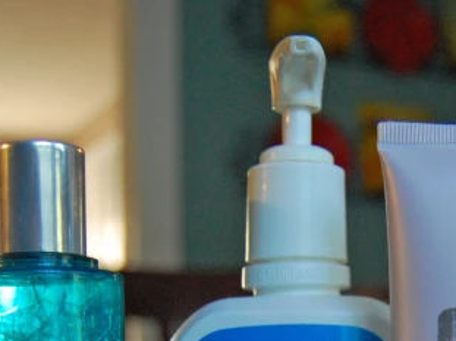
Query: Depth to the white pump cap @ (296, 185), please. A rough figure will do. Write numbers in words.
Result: Forty-nine centimetres.
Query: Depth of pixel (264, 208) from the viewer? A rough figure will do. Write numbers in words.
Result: Forty-nine centimetres.
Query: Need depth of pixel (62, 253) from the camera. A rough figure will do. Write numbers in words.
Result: Forty-seven centimetres.
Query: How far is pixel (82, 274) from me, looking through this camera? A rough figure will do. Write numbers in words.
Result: Forty-seven centimetres.
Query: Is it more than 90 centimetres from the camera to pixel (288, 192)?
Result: No.
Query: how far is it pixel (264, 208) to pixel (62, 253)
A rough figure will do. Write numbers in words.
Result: Six centimetres.
